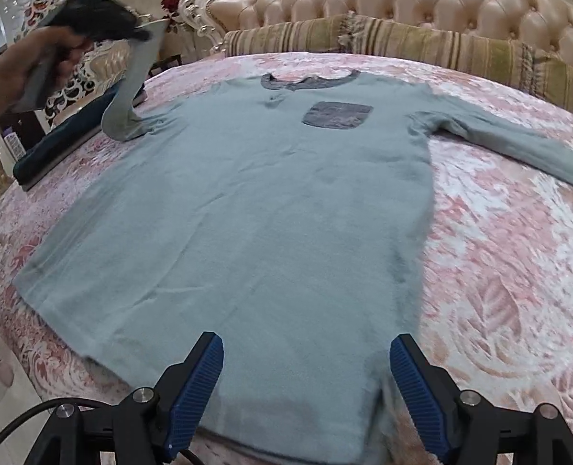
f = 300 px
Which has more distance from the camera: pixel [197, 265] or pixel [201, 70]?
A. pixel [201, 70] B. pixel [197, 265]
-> A
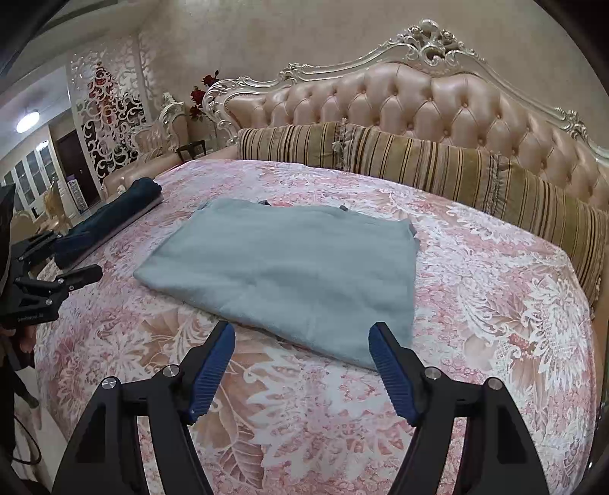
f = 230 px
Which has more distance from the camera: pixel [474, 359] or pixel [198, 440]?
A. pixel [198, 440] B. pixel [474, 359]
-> B
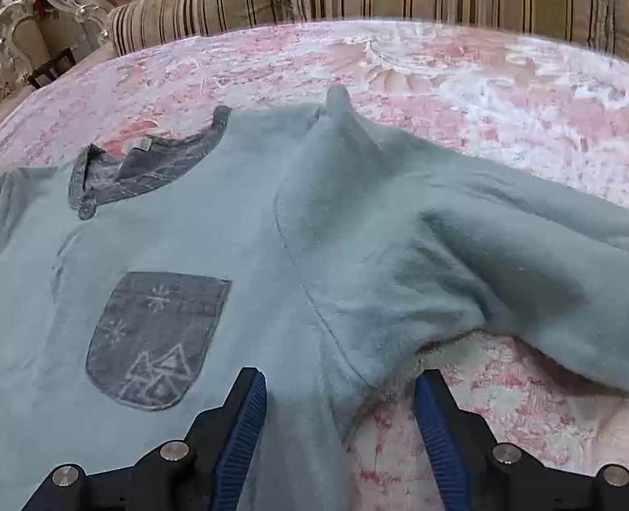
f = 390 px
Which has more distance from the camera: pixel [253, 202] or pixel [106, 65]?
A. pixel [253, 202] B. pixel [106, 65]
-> B
